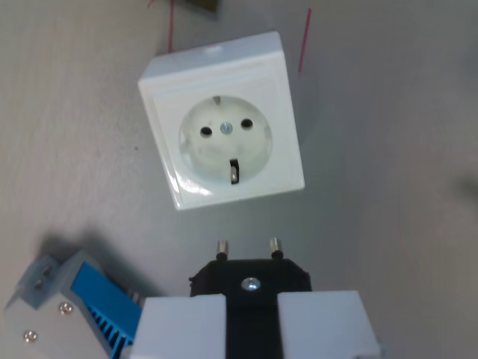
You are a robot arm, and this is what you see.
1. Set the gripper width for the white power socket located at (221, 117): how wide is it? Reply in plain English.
A gripper closing on the white power socket located at (221, 117) needs an opening of about 5.8 centimetres.
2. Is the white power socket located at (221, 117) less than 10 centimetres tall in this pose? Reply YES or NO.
YES.
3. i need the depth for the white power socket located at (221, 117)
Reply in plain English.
The camera is separated from the white power socket located at (221, 117) by 20.3 centimetres.
